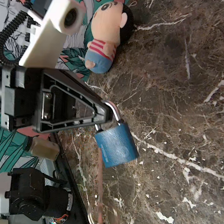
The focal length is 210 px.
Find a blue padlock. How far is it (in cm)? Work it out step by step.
Pixel: (116, 146)
Edges: (95, 138), (128, 127)
Apparent size = √((128 − 95)² + (138 − 127)²) = 35 px
Real size ≈ 3.5 cm
Distance from the camera = focal length × real size / apparent size = 210 × 3.5 / 35 = 21.0 cm
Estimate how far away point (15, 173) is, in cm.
44.8
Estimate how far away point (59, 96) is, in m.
0.232
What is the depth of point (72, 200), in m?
0.492
